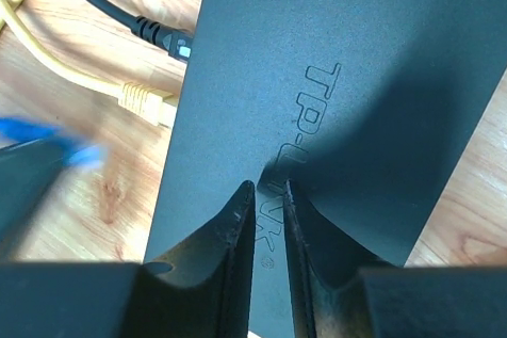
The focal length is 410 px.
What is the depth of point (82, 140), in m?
0.214
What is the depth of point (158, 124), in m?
0.173
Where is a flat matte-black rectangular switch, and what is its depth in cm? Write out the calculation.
Location: (363, 91)
Opposite edges: (185, 75), (466, 142)
Size in the image = √((466 − 185)² + (142 − 75)²) = 289 px
Physical size ≈ 9.6 cm
Depth = focal length × physical size / size in the image = 410 × 9.6 / 289 = 13.6 cm
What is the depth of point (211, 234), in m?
0.094
